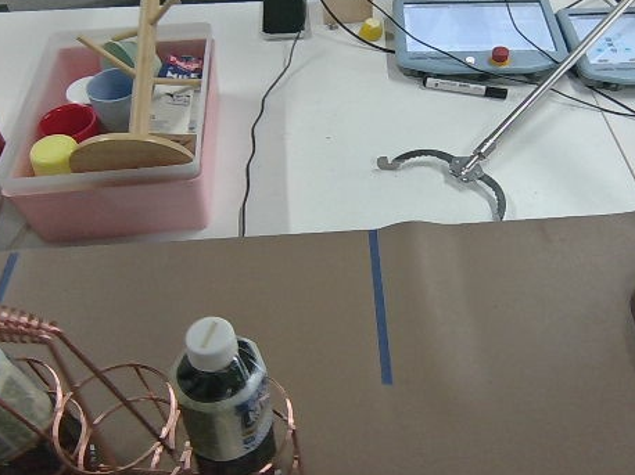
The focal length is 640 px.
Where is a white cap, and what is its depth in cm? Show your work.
Location: (210, 341)
Opposite edges: (207, 317), (214, 370)
Size in pixels = sqrt((214 - 207)^2 + (370 - 317)^2) = 53 px
True size ≈ 3.4 cm
Distance = focal length * true size / size in pixels = 640 * 3.4 / 53 = 41.1 cm
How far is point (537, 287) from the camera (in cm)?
69.1
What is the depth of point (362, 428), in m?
0.584
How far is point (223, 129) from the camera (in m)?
1.016
